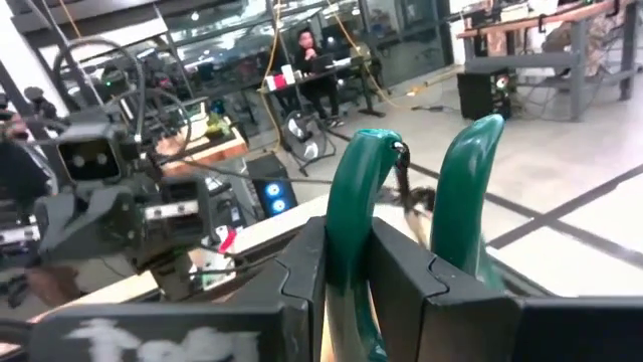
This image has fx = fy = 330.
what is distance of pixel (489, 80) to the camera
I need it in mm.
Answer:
2952
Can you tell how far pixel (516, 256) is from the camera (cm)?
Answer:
150.4
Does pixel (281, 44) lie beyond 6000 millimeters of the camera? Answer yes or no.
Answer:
no
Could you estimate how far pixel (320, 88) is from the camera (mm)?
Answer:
3952
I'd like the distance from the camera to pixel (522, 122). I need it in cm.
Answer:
288.2
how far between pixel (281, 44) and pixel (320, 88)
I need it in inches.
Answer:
27.7
